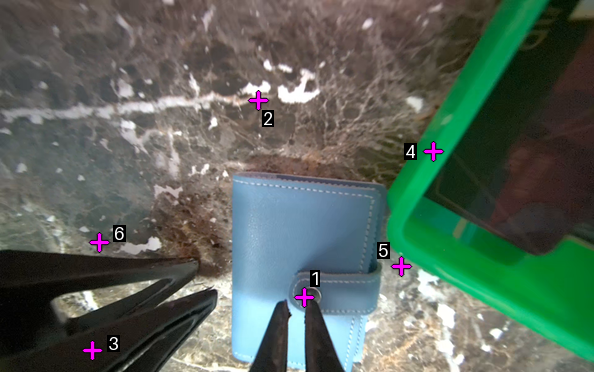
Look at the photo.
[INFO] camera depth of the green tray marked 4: 6.7 centimetres
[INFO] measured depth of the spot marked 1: 10.4 centimetres
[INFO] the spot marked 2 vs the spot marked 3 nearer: The spot marked 3
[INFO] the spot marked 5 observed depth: 11.8 centimetres
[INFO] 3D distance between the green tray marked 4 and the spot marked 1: 8.2 centimetres
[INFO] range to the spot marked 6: 14.3 centimetres
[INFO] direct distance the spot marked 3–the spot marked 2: 11.5 centimetres
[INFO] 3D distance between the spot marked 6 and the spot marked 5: 19.8 centimetres
